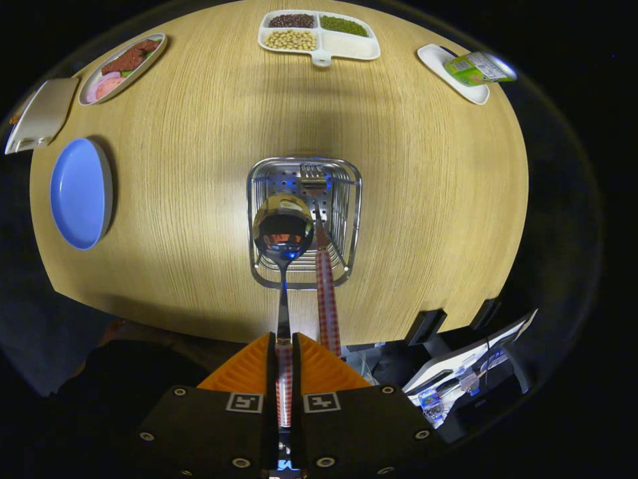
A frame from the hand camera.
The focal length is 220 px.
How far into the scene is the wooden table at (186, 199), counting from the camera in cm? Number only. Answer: 21.4
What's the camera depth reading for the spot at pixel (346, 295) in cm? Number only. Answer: 27.8
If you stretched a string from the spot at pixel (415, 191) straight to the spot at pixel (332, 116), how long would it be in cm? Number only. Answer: 13.0
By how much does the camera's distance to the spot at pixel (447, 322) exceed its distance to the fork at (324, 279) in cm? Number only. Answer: 17.6
